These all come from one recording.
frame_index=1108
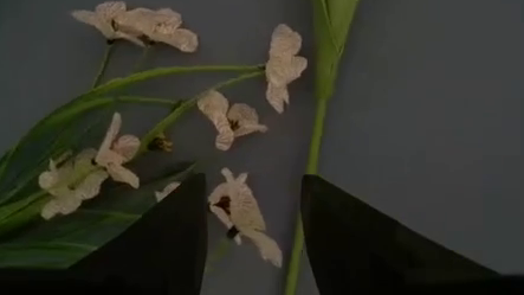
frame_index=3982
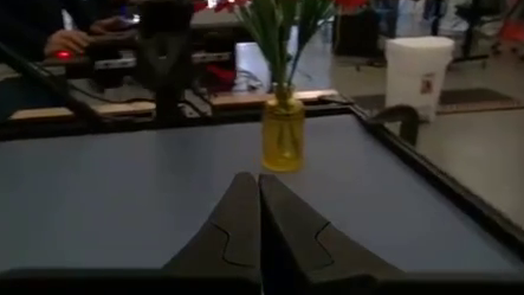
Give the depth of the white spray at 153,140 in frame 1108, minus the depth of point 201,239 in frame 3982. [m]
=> 0.101 m.
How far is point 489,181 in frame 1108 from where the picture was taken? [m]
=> 0.173 m.
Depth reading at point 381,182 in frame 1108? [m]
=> 0.173 m.
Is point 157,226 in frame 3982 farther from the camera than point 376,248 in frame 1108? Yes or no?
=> Yes.
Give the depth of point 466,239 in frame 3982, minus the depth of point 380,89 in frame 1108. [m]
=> 0.274 m.
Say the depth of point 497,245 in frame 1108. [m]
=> 0.172 m.
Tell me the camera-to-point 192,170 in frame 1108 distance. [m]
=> 0.171 m.
